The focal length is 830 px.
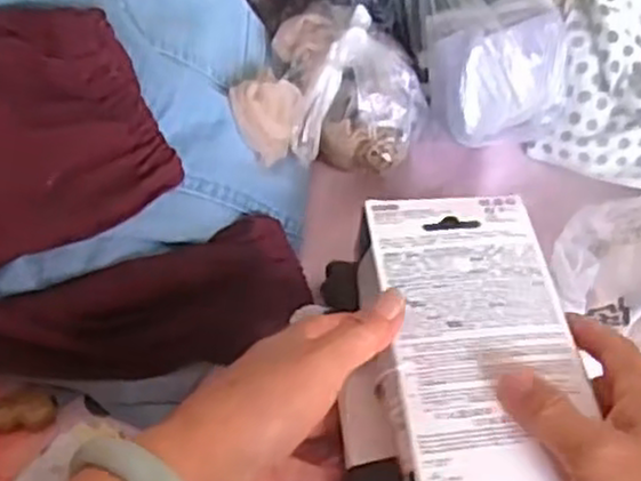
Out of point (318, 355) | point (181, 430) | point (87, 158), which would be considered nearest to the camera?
point (181, 430)

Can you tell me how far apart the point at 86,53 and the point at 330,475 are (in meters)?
0.269

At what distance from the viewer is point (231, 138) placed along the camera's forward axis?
0.508m

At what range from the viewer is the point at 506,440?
1.250 feet

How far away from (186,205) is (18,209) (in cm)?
9.4

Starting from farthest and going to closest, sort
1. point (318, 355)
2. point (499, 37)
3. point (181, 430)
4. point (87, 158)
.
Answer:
point (499, 37) → point (87, 158) → point (318, 355) → point (181, 430)

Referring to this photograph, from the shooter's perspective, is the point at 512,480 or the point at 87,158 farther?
the point at 87,158

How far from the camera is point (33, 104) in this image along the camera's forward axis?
1.505 feet

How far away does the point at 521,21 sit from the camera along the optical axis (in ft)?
1.734

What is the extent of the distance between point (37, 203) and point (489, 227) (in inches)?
9.84

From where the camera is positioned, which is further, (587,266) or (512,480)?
(587,266)

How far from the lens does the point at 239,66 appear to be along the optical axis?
54.9cm

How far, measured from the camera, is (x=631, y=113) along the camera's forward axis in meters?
0.553

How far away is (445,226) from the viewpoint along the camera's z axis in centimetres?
46.3

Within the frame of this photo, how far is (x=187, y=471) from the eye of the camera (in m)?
0.317

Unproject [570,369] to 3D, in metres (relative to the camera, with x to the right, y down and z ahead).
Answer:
(0.122, 0.064, 0.406)

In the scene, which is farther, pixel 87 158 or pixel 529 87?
pixel 529 87

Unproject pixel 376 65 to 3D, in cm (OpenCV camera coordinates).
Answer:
(3.5, -10.9, 54.0)

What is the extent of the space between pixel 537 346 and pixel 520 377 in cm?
3.0

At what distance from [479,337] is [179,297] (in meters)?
0.168

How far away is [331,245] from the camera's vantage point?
1.796ft

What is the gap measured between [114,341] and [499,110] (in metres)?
0.281

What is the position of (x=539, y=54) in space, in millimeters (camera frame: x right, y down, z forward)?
(135, -114, 534)
